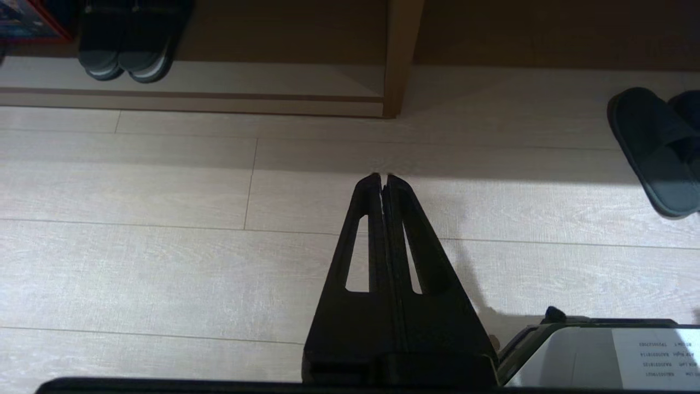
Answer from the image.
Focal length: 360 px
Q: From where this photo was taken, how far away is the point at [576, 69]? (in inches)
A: 30.1
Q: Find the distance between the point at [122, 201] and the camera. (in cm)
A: 70.1
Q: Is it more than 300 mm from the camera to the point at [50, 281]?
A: Yep.
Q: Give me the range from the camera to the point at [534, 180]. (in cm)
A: 69.5
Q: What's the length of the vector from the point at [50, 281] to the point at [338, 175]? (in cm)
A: 57.6
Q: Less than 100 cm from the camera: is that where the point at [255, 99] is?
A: Yep.
